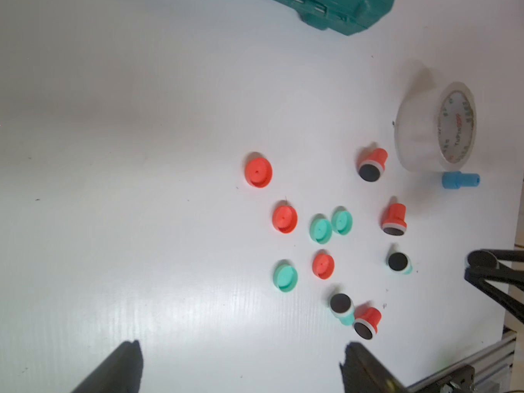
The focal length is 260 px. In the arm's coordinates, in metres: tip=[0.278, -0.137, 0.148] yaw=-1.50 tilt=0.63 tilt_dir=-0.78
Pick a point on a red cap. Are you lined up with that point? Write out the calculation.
Red cap: at (257, 172)
Spot straight below the gripper: (164, 263)
Offset right in the image ≈ 0.086 m
Offset up in the image ≈ 0.072 m
Image right, in the arm's axes = (cos(yaw), sin(yaw)) = (cos(-1.50), sin(-1.50)) = (0.071, -0.997)
Image up, in the arm's axes = (-sin(yaw), cos(yaw)) = (0.997, 0.071)
Move = offset right × image right + offset up × image up = 0.086 × (0.071, -0.997) + 0.072 × (0.997, 0.071) = (0.078, -0.081) m
Target = tip + move = (0.278, -0.137) + (0.078, -0.081) = (0.356, -0.218) m
Distance to move = √(0.078² + (-0.081)²) = 0.112 m
Lined up (within 0.02 m)? 0.112 ≥ 0.02, so no
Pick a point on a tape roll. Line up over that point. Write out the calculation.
Tape roll: at (436, 116)
Spot straight below the gripper: (164, 263)
Offset right in the image ≈ 0.289 m
Offset up in the image ≈ 0.134 m
Image right, in the arm's axes = (cos(yaw), sin(yaw)) = (cos(-1.50), sin(-1.50)) = (0.071, -0.997)
Image up, in the arm's axes = (-sin(yaw), cos(yaw)) = (0.997, 0.071)
Move = offset right × image right + offset up × image up = 0.289 × (0.071, -0.997) + 0.134 × (0.997, 0.071) = (0.154, -0.279) m
Target = tip + move = (0.278, -0.137) + (0.154, -0.279) = (0.432, -0.416) m
Distance to move = √(0.154² + (-0.279)²) = 0.319 m
Lined up to begin with (within 0.02 m)? 0.319 ≥ 0.02, so no
